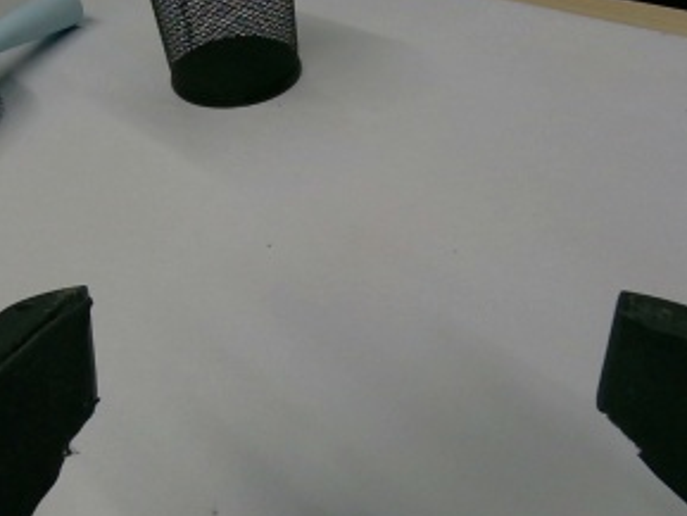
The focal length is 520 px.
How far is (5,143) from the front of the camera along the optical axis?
282 mm

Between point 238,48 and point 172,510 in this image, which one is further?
point 238,48

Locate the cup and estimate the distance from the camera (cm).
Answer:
(227, 39), 28.3 cm

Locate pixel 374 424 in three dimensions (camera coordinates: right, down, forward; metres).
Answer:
(0.010, 0.054, 0.167)

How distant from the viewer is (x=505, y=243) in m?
0.22

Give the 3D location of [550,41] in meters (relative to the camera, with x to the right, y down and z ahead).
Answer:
(0.128, -0.136, 0.338)

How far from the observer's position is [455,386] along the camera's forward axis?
17.6 cm

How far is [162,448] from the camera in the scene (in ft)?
0.53

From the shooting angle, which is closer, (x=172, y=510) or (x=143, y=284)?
(x=172, y=510)

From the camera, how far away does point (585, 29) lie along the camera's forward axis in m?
0.35

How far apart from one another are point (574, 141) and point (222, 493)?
8.93 inches

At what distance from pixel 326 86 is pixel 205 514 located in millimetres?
242

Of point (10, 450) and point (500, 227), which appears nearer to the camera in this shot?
point (10, 450)

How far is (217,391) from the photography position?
175 mm

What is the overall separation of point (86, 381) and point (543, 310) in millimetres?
162

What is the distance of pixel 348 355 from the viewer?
0.606 ft

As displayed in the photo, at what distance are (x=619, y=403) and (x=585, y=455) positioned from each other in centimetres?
9.1

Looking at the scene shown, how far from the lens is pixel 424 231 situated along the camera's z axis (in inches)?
8.87
